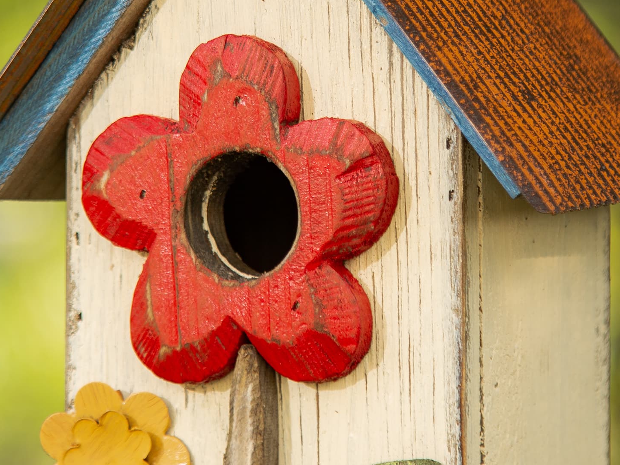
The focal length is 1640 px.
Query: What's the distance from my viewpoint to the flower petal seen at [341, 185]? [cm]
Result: ~48.5 cm.
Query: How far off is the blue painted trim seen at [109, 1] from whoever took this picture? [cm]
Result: ~53.8 cm.
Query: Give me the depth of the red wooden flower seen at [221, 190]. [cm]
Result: ~53.3 cm.
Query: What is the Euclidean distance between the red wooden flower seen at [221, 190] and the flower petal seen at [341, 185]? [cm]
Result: ~6.2 cm.
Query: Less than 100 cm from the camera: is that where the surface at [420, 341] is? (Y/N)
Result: Y.
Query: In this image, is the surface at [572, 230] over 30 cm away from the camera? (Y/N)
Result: Y.
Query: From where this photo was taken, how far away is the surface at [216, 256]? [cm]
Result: ~52.5 cm.
